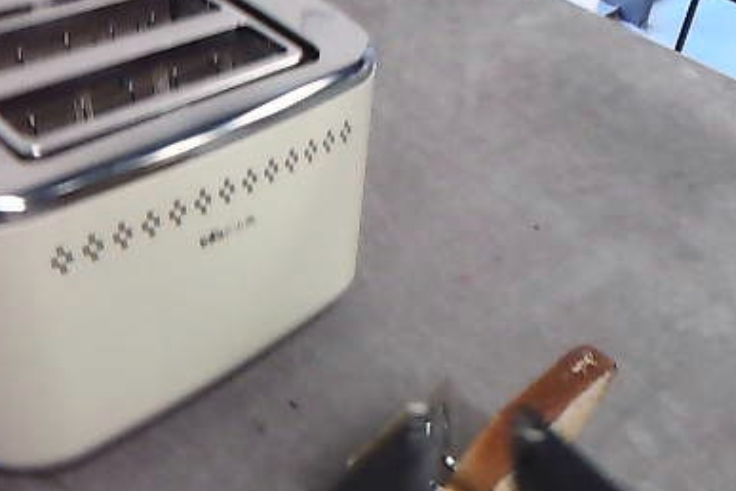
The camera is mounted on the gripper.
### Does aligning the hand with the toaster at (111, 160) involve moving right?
nope

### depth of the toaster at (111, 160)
35.4 centimetres

